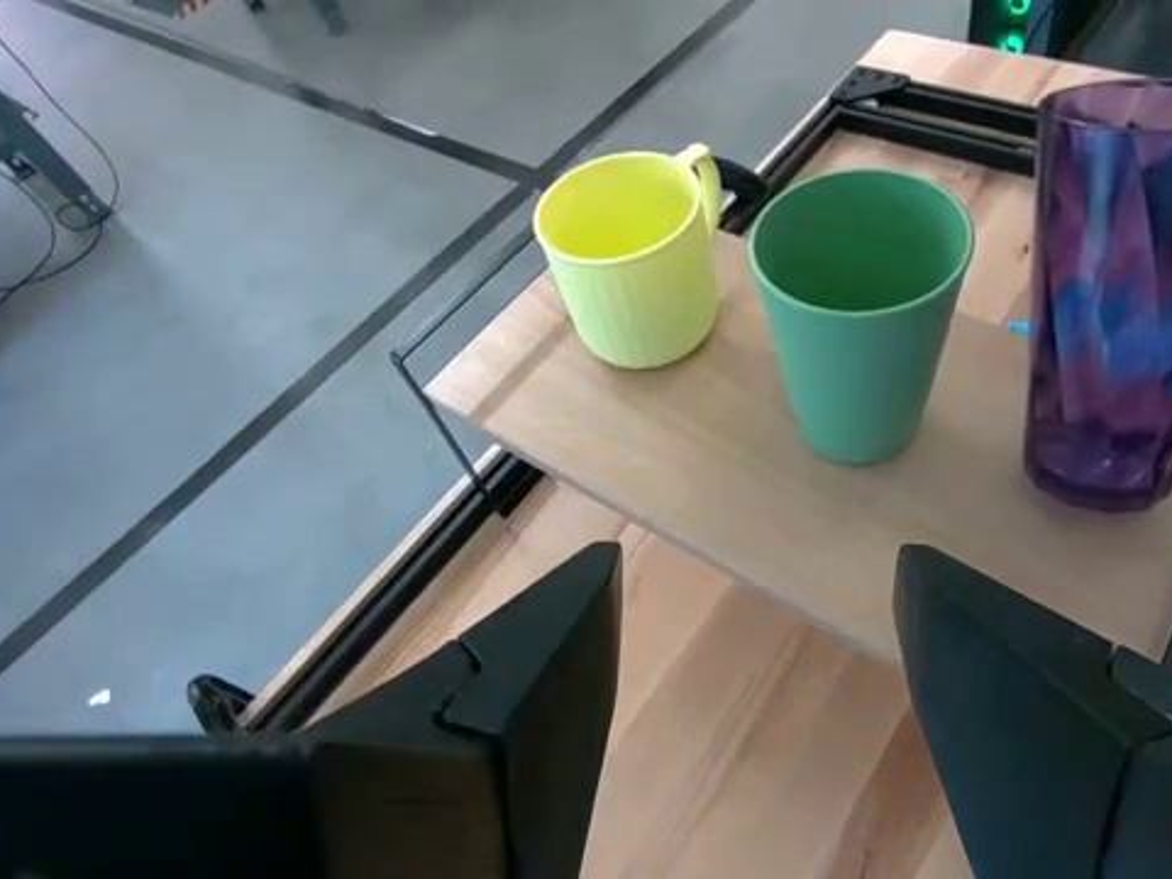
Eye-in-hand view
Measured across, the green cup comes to 7.8 centimetres.
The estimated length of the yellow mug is 11.3 centimetres.
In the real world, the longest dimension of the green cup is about 12.3 centimetres.
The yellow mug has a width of 8.0 centimetres.
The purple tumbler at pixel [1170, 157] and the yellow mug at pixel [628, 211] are 27.3 centimetres apart.
